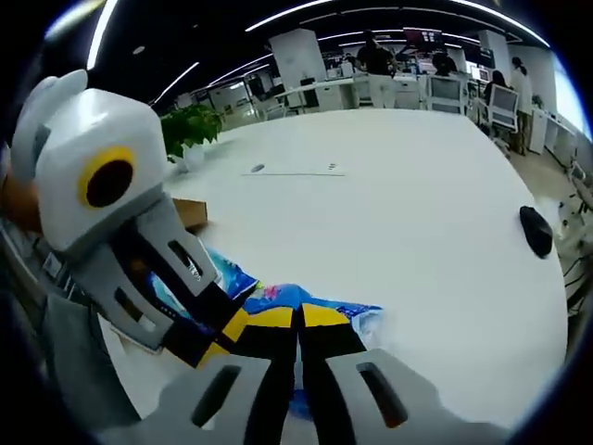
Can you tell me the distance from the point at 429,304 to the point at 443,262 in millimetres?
59

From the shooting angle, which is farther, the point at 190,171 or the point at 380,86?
the point at 380,86

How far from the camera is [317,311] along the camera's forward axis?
0.315 ft

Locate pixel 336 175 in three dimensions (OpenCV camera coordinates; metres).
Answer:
(0.079, -0.087, 0.383)

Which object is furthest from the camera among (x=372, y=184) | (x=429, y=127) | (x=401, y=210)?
(x=429, y=127)

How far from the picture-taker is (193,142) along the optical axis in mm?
648

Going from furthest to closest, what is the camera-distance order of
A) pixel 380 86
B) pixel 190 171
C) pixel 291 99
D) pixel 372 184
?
pixel 291 99 > pixel 380 86 > pixel 190 171 > pixel 372 184

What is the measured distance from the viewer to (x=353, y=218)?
28.4cm

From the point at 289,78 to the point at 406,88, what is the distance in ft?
12.23

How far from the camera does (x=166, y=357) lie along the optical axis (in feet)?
0.57

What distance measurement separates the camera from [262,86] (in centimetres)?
503.8

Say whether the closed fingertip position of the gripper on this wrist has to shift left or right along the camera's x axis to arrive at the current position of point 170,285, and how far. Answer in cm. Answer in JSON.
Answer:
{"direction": "left", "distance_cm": 8.1}

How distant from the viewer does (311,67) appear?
415.6cm

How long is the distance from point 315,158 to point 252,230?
24.8 centimetres

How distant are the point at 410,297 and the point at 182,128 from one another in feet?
2.75

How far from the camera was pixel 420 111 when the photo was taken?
24.23 inches

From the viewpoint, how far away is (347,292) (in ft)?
0.66

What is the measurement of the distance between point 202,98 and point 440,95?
21.065 feet

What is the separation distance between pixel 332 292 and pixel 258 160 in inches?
18.50

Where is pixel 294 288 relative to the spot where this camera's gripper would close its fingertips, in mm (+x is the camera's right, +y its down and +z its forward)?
(-14, 1, 24)

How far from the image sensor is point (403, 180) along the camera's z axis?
0.32 m

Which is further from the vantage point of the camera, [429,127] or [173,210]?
[429,127]

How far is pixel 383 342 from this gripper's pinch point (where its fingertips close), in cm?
9.8

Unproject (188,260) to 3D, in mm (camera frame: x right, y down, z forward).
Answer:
(-63, 24, 98)

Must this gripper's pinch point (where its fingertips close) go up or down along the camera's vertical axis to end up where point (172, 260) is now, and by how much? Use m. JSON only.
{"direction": "up", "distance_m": 0.033}

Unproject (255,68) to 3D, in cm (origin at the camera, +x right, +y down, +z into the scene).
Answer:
(-131.5, -466.7, 461.8)

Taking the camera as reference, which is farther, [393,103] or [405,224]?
[393,103]
